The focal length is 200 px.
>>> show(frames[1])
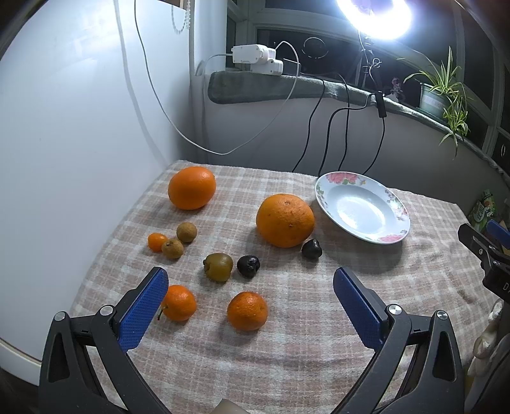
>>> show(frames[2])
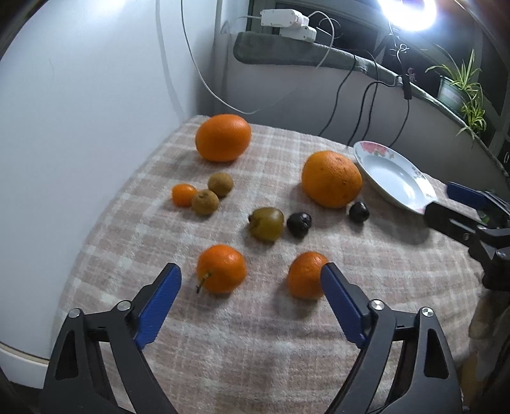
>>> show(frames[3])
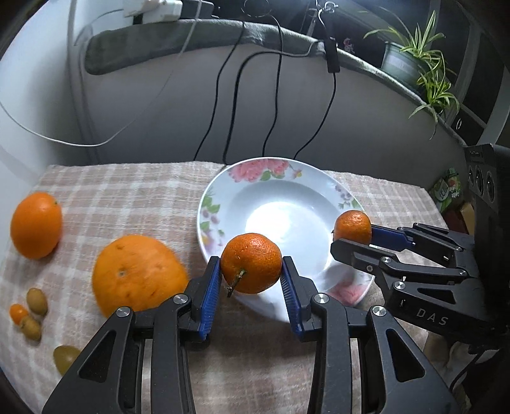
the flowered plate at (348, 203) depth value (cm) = 20.8
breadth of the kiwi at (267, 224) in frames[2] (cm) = 3.1
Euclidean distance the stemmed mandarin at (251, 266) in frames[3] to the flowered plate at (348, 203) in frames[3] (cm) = 15.9
